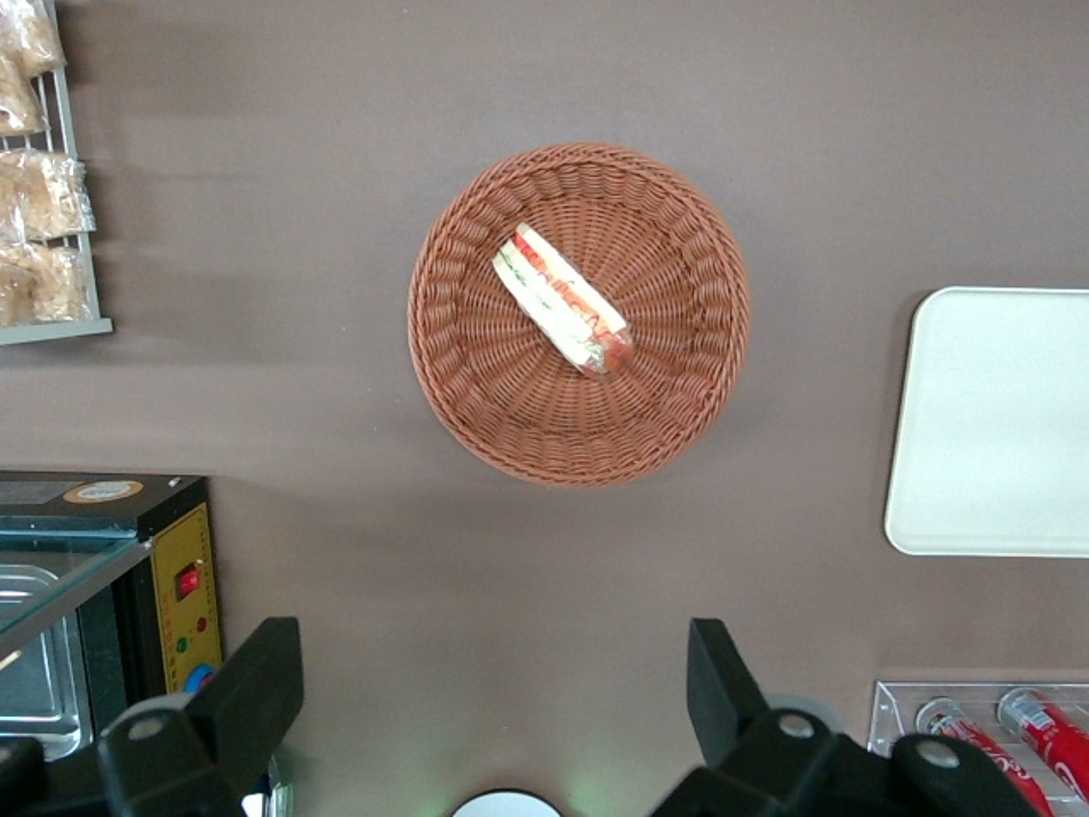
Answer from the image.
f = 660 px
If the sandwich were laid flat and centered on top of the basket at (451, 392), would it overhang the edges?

no

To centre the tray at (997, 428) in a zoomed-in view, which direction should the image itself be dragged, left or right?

left

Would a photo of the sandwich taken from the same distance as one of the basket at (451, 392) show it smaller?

yes

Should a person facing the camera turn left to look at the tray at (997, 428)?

yes

